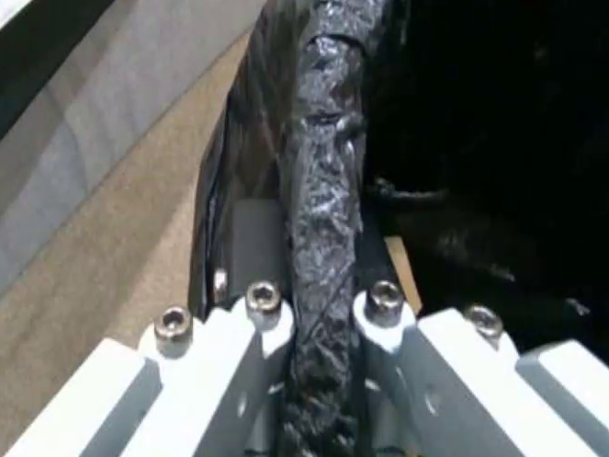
The camera sees the surface at <137, 41> at a depth of 47 cm.
The camera sees the surface at <211, 93> at a depth of 60 cm.
The camera sees the surface at <148, 92> at a depth of 53 cm.
